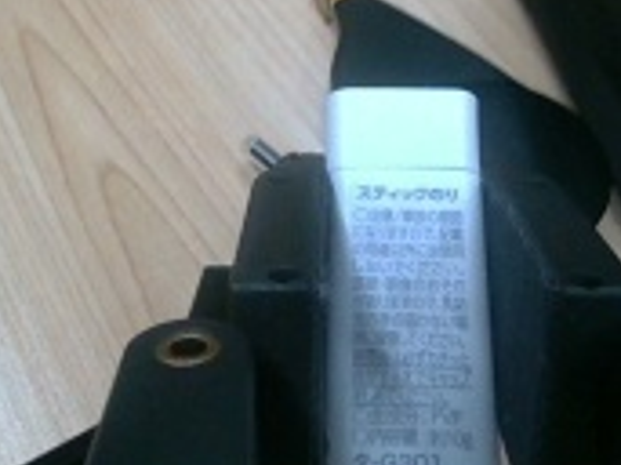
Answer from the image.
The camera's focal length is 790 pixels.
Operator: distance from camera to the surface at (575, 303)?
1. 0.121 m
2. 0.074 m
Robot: 2. 0.074 m
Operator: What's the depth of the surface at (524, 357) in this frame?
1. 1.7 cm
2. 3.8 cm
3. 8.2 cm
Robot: 3. 8.2 cm
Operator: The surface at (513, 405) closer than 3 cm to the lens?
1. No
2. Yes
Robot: 1. No
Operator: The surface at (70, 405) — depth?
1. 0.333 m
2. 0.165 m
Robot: 2. 0.165 m
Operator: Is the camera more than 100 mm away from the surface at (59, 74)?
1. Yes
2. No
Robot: 1. Yes
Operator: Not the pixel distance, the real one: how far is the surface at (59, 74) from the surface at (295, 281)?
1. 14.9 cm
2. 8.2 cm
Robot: 1. 14.9 cm
